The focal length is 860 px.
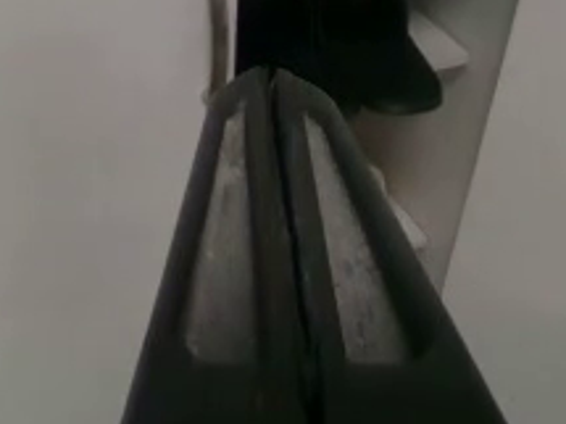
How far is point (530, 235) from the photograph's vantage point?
64.6 cm

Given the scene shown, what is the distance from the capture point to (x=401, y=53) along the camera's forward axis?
597 mm

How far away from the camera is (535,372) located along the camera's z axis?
726mm

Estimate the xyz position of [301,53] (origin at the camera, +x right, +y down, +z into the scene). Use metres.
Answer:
(0.011, -0.106, 0.581)

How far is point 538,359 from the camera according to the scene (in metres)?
0.717

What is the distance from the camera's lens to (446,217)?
694 millimetres

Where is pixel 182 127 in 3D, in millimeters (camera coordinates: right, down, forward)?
(-55, -46, 468)

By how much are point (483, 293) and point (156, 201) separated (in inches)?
12.25

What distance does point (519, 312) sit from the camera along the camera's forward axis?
2.278 feet

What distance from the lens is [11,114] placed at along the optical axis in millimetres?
414

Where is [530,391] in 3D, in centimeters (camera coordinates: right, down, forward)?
(19.8, 14.3, 74.0)

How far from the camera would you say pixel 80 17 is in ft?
1.303

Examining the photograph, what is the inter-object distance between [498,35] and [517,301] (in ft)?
0.701

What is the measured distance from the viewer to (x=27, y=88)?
0.408 meters
